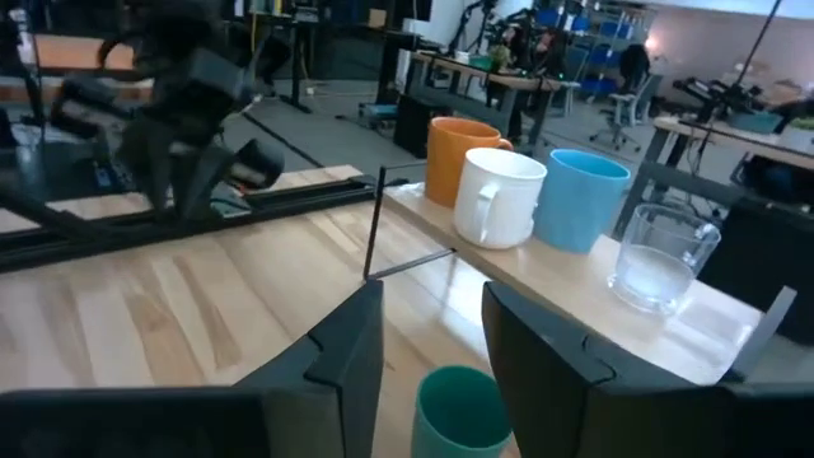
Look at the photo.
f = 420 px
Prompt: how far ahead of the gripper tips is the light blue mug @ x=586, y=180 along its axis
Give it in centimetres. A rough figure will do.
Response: About 32 centimetres

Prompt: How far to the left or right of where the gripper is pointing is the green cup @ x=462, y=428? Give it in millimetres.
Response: 40 millimetres right

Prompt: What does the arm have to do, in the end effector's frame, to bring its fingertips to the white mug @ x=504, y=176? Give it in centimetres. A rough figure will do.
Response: 9 centimetres right / 4 centimetres down / 30 centimetres forward

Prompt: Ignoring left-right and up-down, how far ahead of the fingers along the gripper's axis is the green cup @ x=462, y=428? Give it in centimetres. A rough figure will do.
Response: About 19 centimetres

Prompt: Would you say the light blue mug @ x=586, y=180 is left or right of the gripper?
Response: Right

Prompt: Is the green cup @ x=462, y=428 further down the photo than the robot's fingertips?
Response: Yes

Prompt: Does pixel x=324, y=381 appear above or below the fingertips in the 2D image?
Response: Below

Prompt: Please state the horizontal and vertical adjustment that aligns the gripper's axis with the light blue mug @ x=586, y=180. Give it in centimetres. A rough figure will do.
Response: 18 centimetres right / 5 centimetres down

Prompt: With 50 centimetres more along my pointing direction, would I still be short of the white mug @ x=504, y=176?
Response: No

